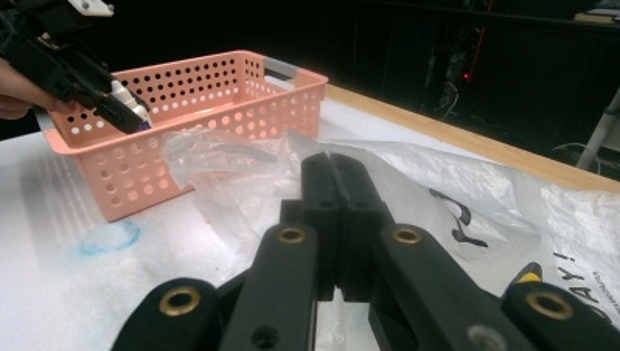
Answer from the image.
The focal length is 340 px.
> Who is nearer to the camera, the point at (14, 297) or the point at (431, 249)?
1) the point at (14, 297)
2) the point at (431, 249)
2
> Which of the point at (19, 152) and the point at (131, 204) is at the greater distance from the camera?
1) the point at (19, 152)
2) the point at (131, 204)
1
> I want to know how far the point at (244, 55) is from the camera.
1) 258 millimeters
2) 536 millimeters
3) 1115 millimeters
2
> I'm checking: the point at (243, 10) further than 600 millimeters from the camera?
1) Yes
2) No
1
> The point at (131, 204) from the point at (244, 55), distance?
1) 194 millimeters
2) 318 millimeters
2
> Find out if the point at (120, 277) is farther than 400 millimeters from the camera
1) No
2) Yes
1
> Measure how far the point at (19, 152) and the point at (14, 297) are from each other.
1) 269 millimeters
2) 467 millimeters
1
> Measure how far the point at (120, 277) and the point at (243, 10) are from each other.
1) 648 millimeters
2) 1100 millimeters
2
